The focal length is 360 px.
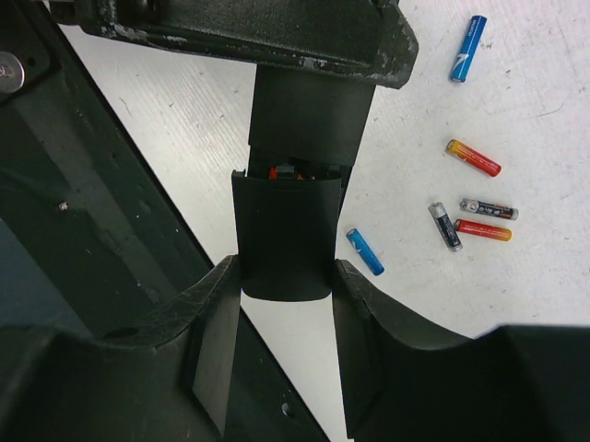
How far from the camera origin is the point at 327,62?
100 millimetres

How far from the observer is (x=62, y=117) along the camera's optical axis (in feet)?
0.930

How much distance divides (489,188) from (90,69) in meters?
0.323

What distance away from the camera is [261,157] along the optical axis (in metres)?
0.125

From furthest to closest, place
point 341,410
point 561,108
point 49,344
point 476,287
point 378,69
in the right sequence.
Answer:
point 341,410, point 476,287, point 561,108, point 378,69, point 49,344

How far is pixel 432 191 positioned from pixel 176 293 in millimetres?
234

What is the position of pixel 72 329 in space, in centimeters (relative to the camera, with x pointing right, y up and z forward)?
(-20.5, -10.2, 33.4)

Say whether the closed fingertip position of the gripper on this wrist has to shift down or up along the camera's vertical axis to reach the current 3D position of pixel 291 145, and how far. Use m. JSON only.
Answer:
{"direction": "up", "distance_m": 0.043}

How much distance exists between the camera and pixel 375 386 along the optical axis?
0.067 m

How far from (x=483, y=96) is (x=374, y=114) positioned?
81 mm

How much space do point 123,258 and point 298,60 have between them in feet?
0.892

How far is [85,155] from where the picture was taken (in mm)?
291

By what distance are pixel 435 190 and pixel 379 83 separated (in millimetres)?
204

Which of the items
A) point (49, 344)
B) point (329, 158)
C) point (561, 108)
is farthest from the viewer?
point (561, 108)

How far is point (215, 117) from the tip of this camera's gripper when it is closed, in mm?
173

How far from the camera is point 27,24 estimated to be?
26.1 cm

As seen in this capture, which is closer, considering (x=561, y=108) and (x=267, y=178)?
(x=267, y=178)

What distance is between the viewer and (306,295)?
0.470 feet

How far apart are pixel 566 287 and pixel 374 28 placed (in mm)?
316

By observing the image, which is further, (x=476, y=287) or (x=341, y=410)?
(x=341, y=410)

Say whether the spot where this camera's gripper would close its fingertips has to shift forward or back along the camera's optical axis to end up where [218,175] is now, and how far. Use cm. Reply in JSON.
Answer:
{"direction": "forward", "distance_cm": 14.3}

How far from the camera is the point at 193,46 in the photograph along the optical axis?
0.306ft

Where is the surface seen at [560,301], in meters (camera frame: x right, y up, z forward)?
(0.230, -0.071, 0.309)

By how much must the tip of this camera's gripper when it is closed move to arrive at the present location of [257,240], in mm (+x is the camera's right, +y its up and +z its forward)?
(-10, 11, -16)

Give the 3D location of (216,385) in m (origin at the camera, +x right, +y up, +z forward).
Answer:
(-0.019, -0.041, 0.090)

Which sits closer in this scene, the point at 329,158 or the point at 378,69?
the point at 378,69

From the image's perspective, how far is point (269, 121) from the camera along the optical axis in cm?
11.8
